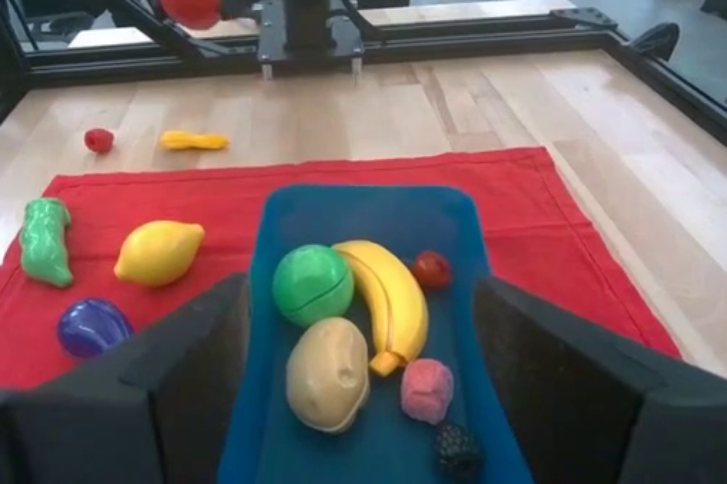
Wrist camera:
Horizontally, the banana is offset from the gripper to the right.
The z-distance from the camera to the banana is 27.5 centimetres.
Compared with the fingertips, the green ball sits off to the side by 1.7 centimetres to the left.
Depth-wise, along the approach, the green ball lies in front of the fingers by 13.9 centimetres.
